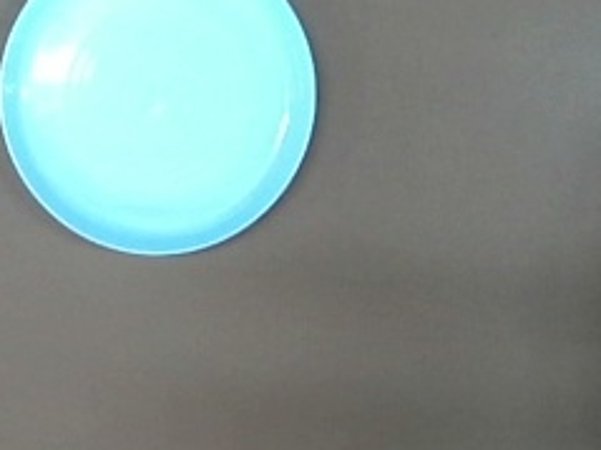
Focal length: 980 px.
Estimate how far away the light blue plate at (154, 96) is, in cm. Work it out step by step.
Actual size ≈ 18.4 cm
Edge pixels: (1, 95), (315, 95)
Apparent size = 315 - 1 = 314 px
Distance = focal length · actual size / apparent size = 980 · 18.4 / 314 = 57.4 cm
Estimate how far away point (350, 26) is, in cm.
58.1
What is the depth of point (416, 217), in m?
0.598
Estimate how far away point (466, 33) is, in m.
0.582
